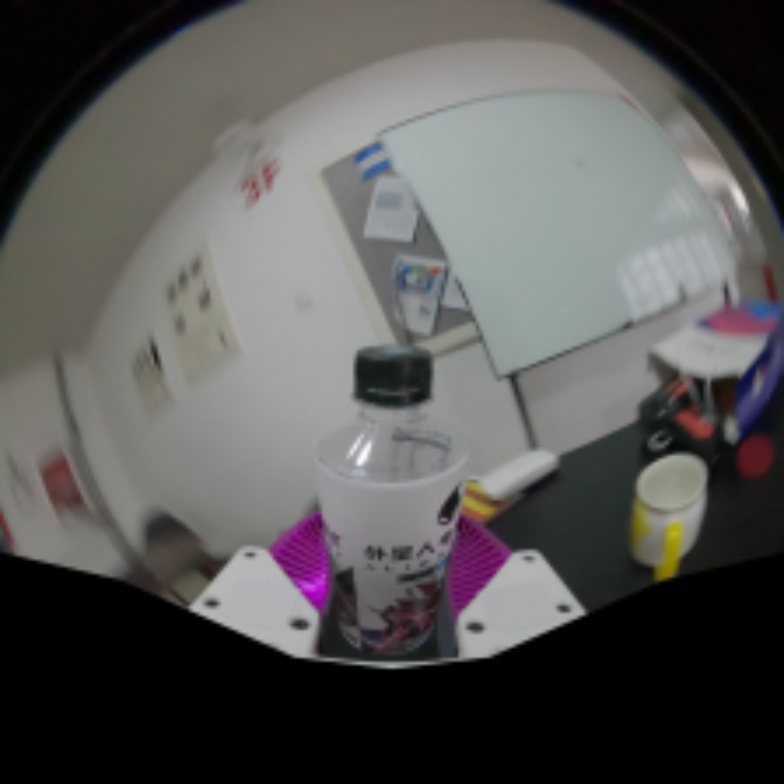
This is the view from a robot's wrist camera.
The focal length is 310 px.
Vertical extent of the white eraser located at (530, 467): 3 cm
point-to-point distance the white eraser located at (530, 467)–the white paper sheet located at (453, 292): 86 cm
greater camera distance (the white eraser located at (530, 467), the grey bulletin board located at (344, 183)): the grey bulletin board
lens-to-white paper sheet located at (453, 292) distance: 114 cm
